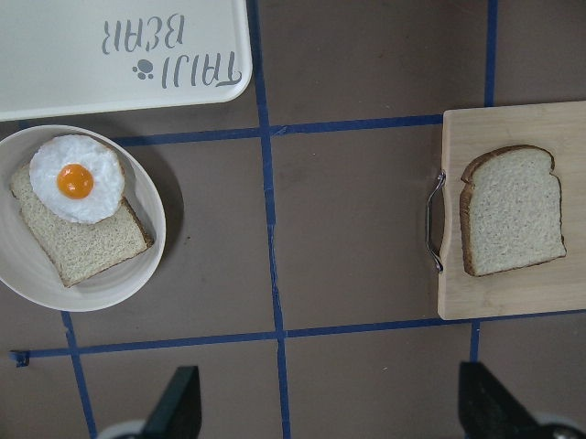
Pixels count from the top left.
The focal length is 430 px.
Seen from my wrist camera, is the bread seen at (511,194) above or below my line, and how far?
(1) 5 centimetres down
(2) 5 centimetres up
2
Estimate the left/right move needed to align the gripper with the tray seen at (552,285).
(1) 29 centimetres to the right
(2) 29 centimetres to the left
1
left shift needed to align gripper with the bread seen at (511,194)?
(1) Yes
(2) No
2
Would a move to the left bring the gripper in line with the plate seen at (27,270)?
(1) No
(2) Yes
2
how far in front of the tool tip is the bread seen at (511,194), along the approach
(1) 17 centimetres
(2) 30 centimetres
2
